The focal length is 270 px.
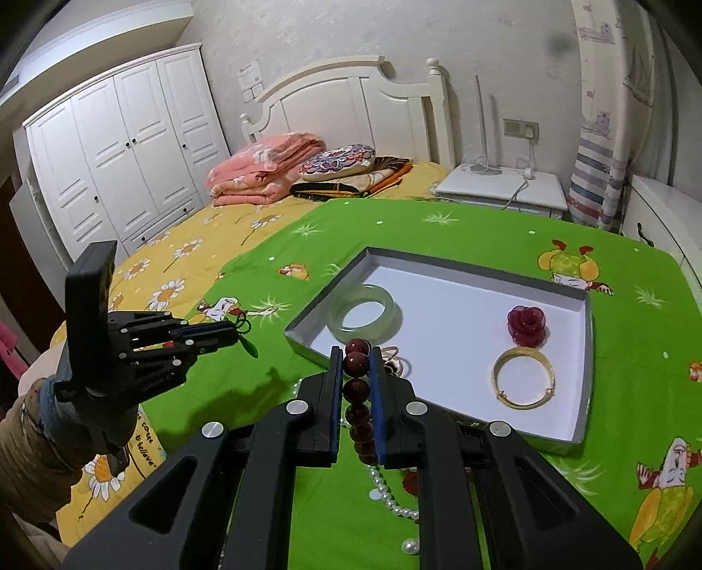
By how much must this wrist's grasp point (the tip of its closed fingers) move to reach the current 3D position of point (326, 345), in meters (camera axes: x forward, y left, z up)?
(0.161, 0.030, -0.023)

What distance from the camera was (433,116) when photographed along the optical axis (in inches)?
43.01

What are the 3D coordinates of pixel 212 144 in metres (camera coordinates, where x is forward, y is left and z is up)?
(1.959, 1.275, 1.328)

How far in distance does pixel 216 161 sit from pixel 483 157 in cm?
217.7

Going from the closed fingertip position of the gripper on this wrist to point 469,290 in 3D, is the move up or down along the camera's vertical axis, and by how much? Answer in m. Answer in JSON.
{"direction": "up", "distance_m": 0.036}

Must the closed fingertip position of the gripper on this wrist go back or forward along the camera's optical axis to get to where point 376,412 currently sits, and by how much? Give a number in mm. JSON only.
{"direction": "back", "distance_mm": 55}

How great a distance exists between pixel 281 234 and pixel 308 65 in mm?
1368

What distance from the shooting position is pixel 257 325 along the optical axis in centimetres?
34.4

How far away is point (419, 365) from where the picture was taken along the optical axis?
0.243 m

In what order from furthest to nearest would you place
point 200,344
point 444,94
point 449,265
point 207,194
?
point 207,194 → point 444,94 → point 449,265 → point 200,344

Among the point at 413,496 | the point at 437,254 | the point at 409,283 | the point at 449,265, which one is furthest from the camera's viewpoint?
the point at 437,254

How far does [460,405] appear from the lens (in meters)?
0.201

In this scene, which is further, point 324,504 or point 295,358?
point 295,358

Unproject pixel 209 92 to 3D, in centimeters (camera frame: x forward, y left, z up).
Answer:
(171.6, 130.3, 179.9)

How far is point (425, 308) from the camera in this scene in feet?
0.972

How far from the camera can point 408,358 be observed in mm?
252

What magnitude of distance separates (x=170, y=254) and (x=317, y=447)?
1467mm

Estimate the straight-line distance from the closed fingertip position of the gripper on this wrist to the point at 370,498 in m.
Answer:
0.126

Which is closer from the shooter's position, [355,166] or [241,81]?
[355,166]

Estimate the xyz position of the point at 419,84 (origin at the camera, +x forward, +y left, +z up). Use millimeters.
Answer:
(993, -319, 982)

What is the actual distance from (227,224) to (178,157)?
1.241m

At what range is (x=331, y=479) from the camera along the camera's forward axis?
0.586 ft

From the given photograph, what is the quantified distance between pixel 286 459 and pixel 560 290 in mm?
303

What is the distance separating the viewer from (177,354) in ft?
0.589

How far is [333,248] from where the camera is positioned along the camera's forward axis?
45.2cm

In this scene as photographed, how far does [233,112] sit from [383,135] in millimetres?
1458
